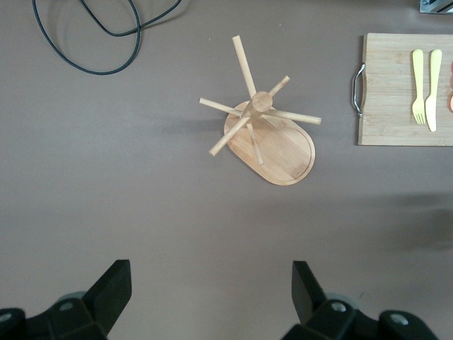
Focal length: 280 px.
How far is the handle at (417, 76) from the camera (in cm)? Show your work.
True span: about 10.1 cm
Endpoints: (417, 49), (417, 97)
Span in pixels = 97 - 49 = 48 px
Distance from the camera = focal length * true span / span in pixels = 280 * 10.1 / 48 = 58.9 cm
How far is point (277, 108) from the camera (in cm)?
60.7
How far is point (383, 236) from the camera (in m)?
0.643
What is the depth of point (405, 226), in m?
0.642
